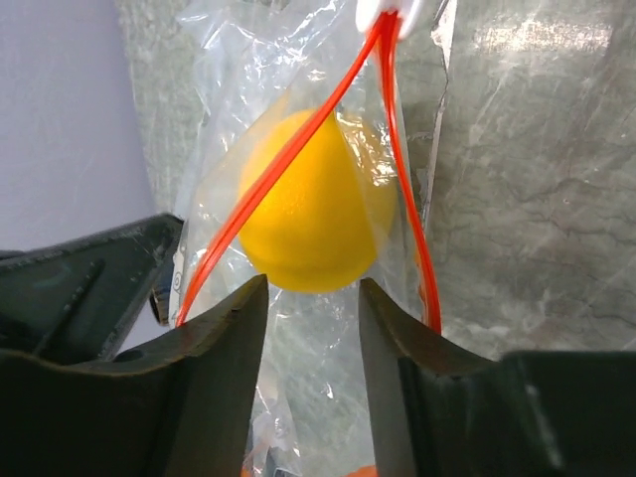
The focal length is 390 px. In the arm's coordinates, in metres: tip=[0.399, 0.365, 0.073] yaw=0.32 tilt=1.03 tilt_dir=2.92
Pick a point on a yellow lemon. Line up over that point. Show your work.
Yellow lemon: pixel (314, 234)
Going straight down, the gripper lands at: (321, 281)
Error right in the image ≈ -0.002 m
Error up in the image ≈ 0.021 m
Image right, in the arm's axes = (cos(yaw), sin(yaw)) = (cos(0.32), sin(0.32)) = (0.949, 0.315)
Image up, in the arm's axes = (-sin(yaw), cos(yaw)) = (-0.315, 0.949)
Move = error right · image right + error up · image up = -0.002 · (0.949, 0.315) + 0.021 · (-0.315, 0.949) = (-0.009, 0.019) m
Target = tip + move = (0.399, 0.365) + (-0.009, 0.019) = (0.390, 0.384) m
Distance to move = √((-0.009)² + 0.019²) = 0.021 m
Lined up already (within 0.02 m)? 0.021 ≥ 0.02, so no
